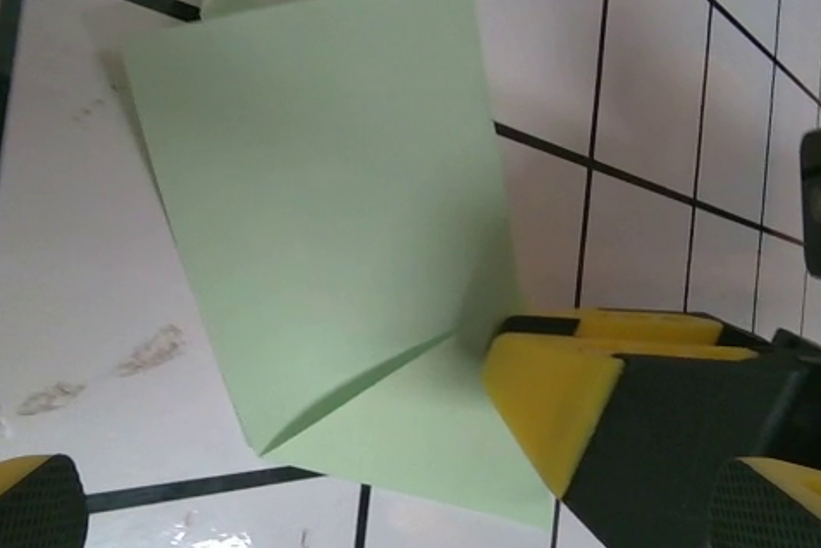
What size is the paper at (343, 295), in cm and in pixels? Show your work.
Actual size ≈ 12.6 cm
Opposite edges: (295, 4), (375, 485)
Size in pixels = √((375 - 295)² + (485 - 4)²) = 488 px
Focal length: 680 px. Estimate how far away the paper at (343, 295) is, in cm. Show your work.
Distance from the camera = focal length · actual size / size in pixels = 680 · 12.6 / 488 = 17.6 cm
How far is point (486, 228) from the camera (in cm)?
20.6
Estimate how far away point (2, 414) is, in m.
0.120
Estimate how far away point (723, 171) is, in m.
0.352
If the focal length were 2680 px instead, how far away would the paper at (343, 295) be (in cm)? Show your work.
Distance from the camera = focal length · actual size / size in pixels = 2680 · 12.6 / 488 = 69.2 cm
